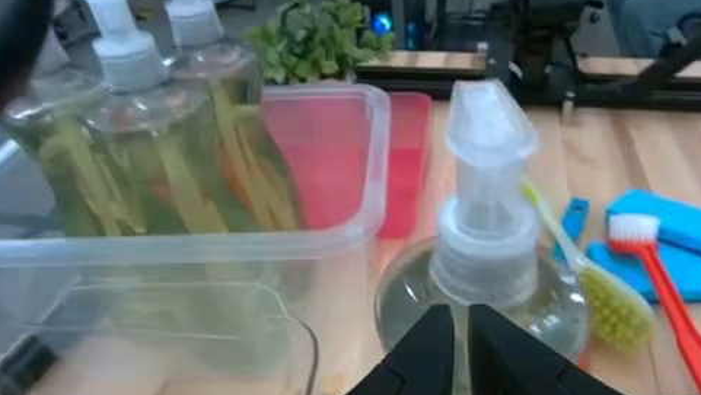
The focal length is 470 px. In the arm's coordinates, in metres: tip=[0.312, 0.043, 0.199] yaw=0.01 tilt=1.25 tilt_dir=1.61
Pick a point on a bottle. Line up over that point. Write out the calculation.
Bottle: pixel (484, 264)
Spot straight below the gripper: below the image
Gap right in the image ≈ 0.006 m
Gap up in the image ≈ 0.010 m
Image right, in the arm's axes = (cos(yaw), sin(yaw)) = (cos(0.01), sin(0.01)) = (1.000, 0.010)
Image up, in the arm's axes = (-sin(yaw), cos(yaw)) = (-0.010, 1.000)
Move = gap right × image right + gap up × image up = 0.006 × (1.000, 0.010) + 0.010 × (-0.010, 1.000) = (0.006, 0.010) m
Goal = tip + move = (0.312, 0.043) + (0.006, 0.010) = (0.318, 0.053) m
Length of the move = √(0.006² + 0.010²) = 0.012 m
Already lined up (within 0.02 m)? 0.012 < 0.02, so yes
